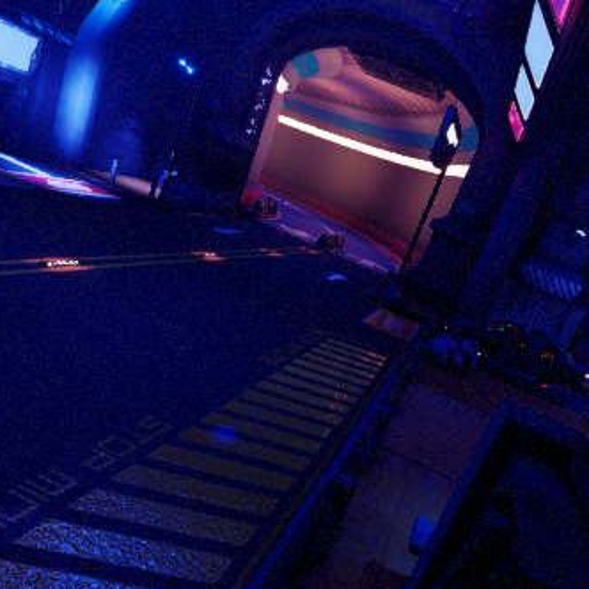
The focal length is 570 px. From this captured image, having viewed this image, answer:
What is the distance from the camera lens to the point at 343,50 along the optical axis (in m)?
38.8

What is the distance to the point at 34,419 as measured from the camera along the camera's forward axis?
7272mm

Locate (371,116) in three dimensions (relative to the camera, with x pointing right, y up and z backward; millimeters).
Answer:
(7936, 17133, -59452)

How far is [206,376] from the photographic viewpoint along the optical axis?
10.4m

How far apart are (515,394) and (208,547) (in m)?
13.4

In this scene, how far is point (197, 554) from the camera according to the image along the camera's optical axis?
576 centimetres

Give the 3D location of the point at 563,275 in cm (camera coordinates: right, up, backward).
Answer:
(1236, 75, -2544)

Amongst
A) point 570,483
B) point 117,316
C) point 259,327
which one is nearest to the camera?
point 570,483

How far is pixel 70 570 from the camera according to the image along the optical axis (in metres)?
5.05

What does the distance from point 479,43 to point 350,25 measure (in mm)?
7514

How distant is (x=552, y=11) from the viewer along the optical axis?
522 inches

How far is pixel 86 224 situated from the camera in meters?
18.7

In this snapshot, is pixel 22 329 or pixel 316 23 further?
pixel 316 23

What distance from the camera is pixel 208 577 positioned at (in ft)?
18.0

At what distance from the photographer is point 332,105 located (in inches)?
2559

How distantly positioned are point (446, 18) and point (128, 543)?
28803 millimetres

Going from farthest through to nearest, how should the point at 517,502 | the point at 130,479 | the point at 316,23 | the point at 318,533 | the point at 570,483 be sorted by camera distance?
the point at 316,23 → the point at 130,479 → the point at 318,533 → the point at 570,483 → the point at 517,502

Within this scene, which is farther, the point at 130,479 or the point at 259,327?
the point at 259,327

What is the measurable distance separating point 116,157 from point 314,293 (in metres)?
14.7

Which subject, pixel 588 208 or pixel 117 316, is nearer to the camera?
pixel 117 316

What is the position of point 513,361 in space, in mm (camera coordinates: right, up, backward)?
(7797, -2422, -19398)

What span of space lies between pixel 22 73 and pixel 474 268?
20.7 metres

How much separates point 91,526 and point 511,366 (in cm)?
1519
